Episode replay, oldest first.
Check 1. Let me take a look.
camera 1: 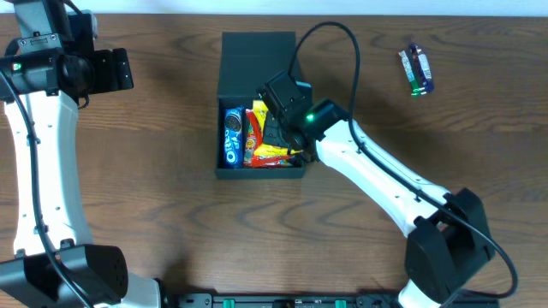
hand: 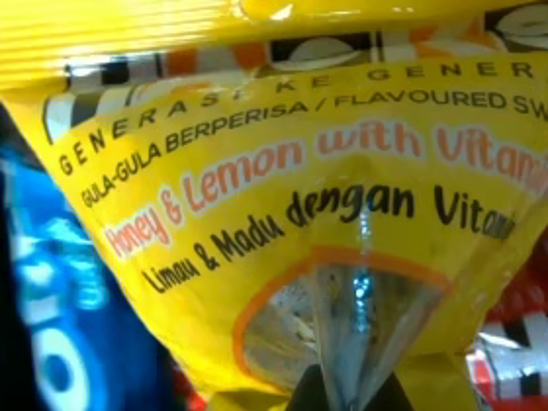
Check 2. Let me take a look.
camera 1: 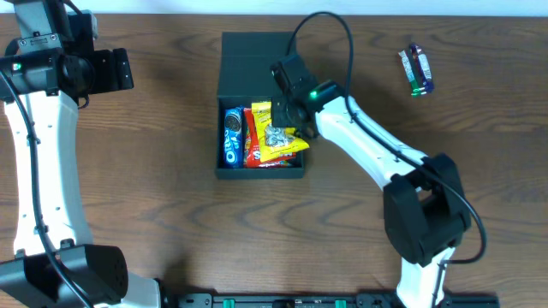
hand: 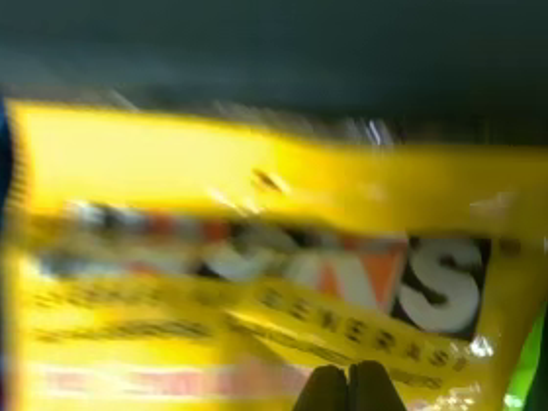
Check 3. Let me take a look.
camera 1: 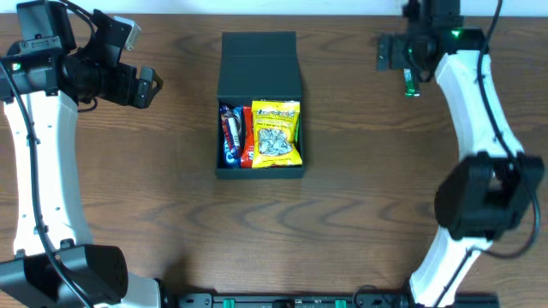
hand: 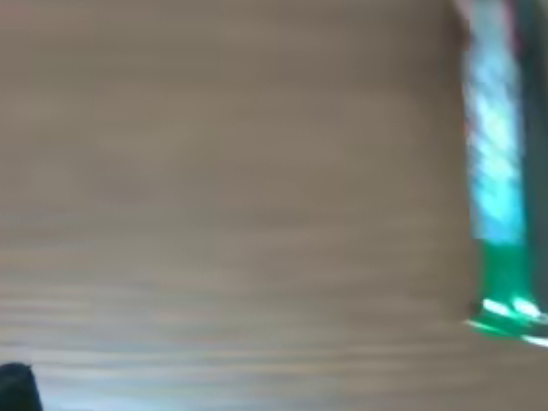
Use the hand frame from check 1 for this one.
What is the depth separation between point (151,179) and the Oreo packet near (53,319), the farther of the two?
10.5 cm
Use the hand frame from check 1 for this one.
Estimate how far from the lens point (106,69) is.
11.7 cm
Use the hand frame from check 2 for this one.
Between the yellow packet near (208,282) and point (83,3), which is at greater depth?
the yellow packet near (208,282)
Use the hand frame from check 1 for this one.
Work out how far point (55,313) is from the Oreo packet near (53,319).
0.2 cm
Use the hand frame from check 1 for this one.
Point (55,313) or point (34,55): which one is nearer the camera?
point (34,55)
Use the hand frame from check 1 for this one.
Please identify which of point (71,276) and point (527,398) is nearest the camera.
point (527,398)
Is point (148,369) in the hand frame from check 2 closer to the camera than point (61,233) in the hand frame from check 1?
yes
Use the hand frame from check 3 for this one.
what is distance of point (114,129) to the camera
27.1 cm
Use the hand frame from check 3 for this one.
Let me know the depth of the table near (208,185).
26.6 cm
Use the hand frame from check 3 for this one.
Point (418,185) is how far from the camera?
25.8 cm
